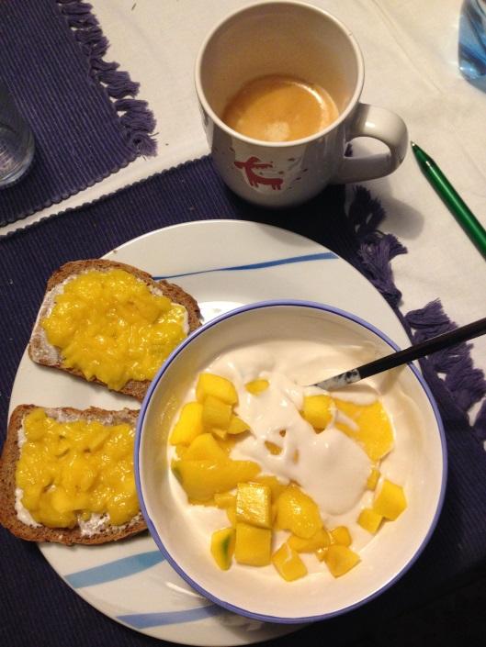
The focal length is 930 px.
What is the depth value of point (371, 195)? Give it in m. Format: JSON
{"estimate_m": 0.547}
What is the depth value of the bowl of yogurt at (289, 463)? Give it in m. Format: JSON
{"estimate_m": 0.460}
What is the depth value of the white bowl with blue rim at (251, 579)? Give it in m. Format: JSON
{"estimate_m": 0.457}
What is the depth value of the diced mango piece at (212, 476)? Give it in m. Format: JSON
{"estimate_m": 0.458}
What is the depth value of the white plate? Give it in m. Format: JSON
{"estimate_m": 0.520}
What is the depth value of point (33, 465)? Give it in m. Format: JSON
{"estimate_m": 0.498}
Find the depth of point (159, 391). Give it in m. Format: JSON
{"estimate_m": 0.458}
